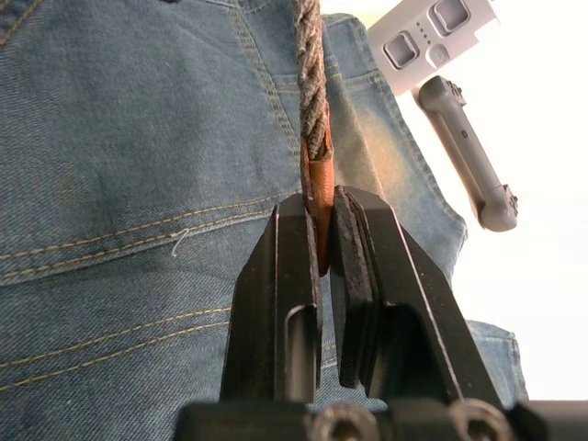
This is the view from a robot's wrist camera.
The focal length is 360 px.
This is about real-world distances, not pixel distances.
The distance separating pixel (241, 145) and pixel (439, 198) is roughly 27.4 cm.
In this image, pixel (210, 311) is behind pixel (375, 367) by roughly 7.7 cm.
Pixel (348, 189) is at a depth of 8.7 cm.
